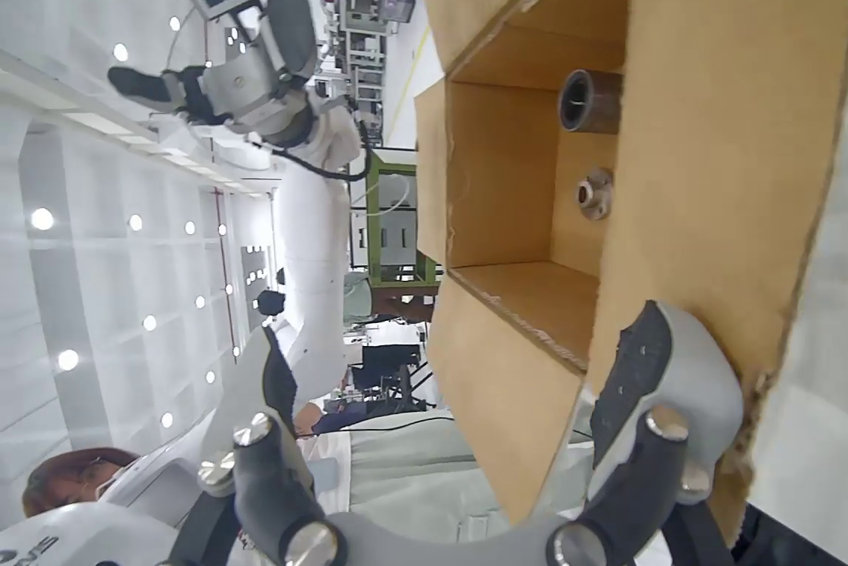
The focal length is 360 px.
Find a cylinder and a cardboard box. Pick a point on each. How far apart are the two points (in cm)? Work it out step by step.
Cylinder: pixel (590, 98), depth ≈ 29.3 cm
Cardboard box: pixel (715, 166), depth ≈ 10.3 cm
Gap across the image ≈ 13.9 cm
Depth gap = 29.3 − 10.3 = 19.0 cm
Straight-line distance = √(gap across the image² + depth gap²) = √(13.9² + 19.0²) = 23.5 cm
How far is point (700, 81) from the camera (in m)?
0.105
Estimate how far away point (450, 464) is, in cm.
83.3
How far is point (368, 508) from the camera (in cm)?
75.6
